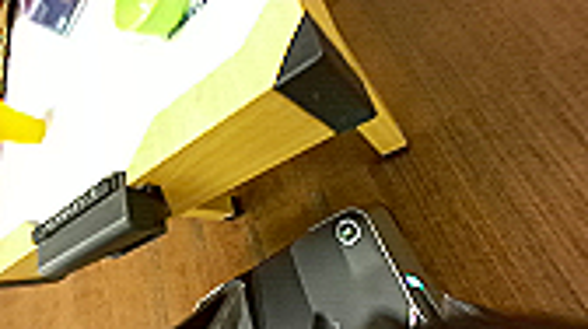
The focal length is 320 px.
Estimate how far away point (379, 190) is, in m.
0.99
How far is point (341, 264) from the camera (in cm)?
72.4
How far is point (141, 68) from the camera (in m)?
0.42
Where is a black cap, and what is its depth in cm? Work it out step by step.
Pixel: (320, 75)
Endpoints: (296, 100), (342, 63)
Size in pixels = √((342 - 296)² + (100 - 63)²) = 59 px
Real size ≈ 5.3 cm
Depth = focal length × real size / size in pixels = 320 × 5.3 / 59 = 28.7 cm
